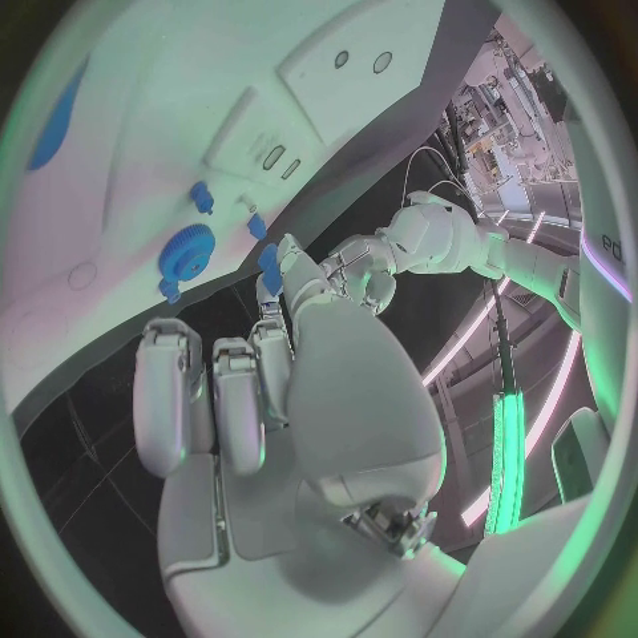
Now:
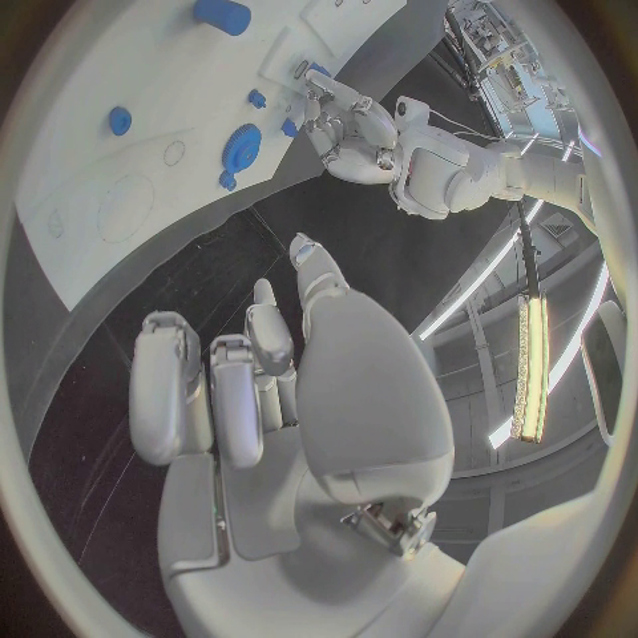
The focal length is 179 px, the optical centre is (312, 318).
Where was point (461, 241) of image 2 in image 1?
[434, 326]
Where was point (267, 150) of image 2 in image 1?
[228, 246]
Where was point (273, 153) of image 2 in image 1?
[236, 247]
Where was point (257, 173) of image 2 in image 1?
[215, 268]
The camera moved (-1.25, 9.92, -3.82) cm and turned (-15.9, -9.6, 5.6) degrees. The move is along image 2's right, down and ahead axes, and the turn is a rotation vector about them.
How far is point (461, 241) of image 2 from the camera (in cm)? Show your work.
Same point in image 1: (434, 326)
Lens distortion: too large to triangulate
Depth ≈ 95.0 cm
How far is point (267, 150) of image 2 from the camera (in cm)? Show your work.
Same point in image 1: (228, 246)
Lens distortion: too large to triangulate
Depth ≈ 24.9 cm
